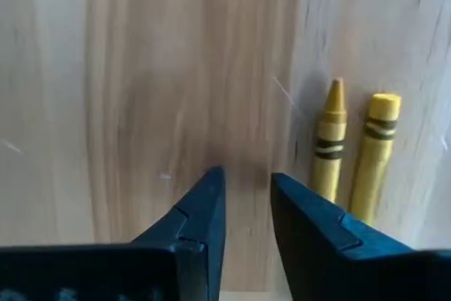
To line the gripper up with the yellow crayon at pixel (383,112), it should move 3.8 cm right and 2.6 cm up.
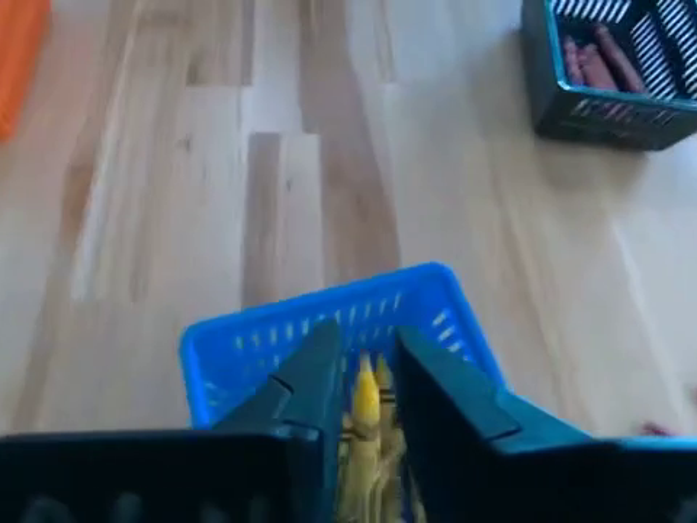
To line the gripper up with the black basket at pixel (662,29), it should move 22.5 cm right and 9.4 cm up.
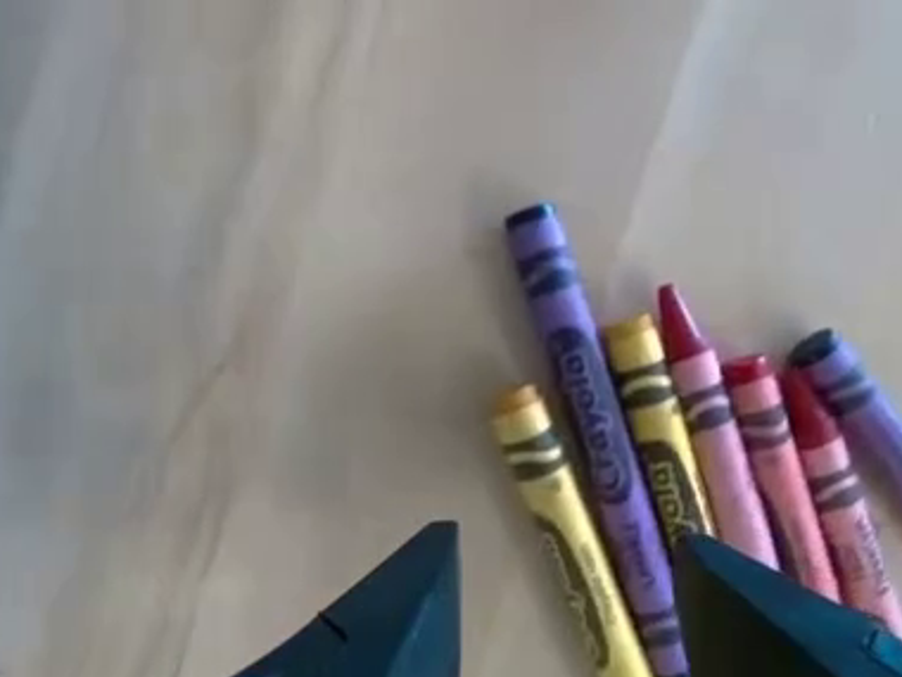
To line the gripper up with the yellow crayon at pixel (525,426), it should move 0.9 cm left and 1.3 cm up.
